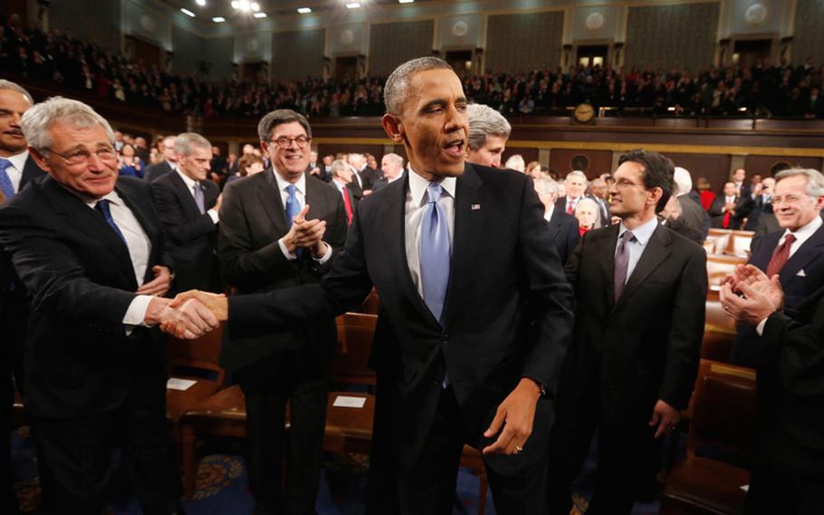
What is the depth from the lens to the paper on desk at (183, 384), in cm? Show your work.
Edges: (167, 381), (195, 384)
Physical size across the line of sight ~ 16.8 cm
Size in the image = sqrt((195 - 167)**2 + (384 - 381)**2) = 28 px
Focal length ~ 470 px
Distance = focal length * physical size / size in the image = 470 * 16.8 / 28 = 282.0 cm
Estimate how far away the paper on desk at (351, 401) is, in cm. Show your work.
Edges: (333, 401), (365, 403)
Physical size across the line of sight ~ 17.5 cm
Size in the image = sqrt((365 - 333)**2 + (403 - 401)**2) = 32 px
Distance = focal length * physical size / size in the image = 470 * 17.5 / 32 = 257.0 cm
